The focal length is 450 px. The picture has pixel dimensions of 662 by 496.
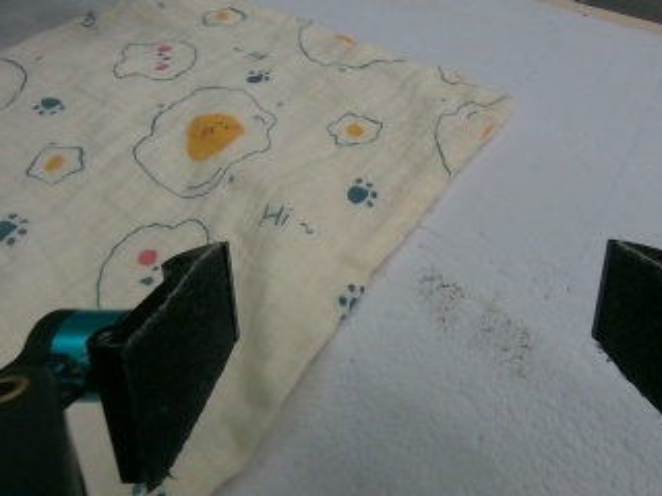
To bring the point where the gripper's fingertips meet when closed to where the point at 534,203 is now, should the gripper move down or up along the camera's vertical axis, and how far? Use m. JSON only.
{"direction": "up", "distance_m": 0.027}

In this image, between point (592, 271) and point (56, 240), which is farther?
point (56, 240)

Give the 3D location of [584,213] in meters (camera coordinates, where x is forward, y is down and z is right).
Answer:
(0.196, -0.016, 0.116)

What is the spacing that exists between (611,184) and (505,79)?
10.2 cm

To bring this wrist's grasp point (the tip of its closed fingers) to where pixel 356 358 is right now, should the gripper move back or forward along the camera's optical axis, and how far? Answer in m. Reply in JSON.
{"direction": "forward", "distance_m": 0.046}

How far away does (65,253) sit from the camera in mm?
196

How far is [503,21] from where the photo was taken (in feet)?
1.055

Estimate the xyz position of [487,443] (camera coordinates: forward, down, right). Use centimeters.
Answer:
(13.6, 6.1, 4.9)

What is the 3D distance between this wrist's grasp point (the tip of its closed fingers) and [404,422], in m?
0.059

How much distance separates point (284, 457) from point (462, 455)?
0.054 m

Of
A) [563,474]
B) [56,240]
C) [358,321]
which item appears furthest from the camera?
[56,240]

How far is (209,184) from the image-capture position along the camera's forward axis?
219 millimetres

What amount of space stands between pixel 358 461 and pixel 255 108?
197 mm

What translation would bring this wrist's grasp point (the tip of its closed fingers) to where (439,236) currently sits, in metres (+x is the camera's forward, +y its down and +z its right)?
(0.080, -0.011, 0.029)

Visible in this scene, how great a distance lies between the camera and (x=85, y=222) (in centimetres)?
20.7

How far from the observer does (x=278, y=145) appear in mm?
236

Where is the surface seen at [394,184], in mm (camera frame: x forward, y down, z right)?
(214, -30, 31)

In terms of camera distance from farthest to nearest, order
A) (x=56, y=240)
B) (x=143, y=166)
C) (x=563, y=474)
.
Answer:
(x=143, y=166), (x=56, y=240), (x=563, y=474)

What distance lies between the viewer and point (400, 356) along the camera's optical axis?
15.7cm

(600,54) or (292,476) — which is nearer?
(292,476)

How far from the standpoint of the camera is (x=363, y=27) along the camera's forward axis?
0.321 meters

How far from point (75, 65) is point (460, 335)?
0.290m

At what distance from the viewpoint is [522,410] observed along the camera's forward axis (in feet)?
0.466

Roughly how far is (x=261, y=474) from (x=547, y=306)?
0.383 ft

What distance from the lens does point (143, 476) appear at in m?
0.068

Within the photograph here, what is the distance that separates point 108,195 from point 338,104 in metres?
0.129

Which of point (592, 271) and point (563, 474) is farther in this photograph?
point (592, 271)
